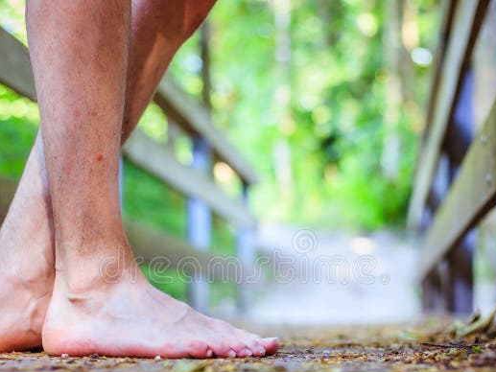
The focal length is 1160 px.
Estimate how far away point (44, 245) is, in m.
2.24
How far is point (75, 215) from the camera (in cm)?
211.4
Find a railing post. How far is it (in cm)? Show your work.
Location: (468, 241)
Opposite edges: (459, 312), (470, 68)
Apparent size = √((470 - 459)² + (312 - 68)²) = 244 px
Actual size ≈ 75.0 cm
Depth = focal length · actual size / apparent size = 1160 · 75.0 / 244 = 356.6 cm
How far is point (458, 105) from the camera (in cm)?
320.1
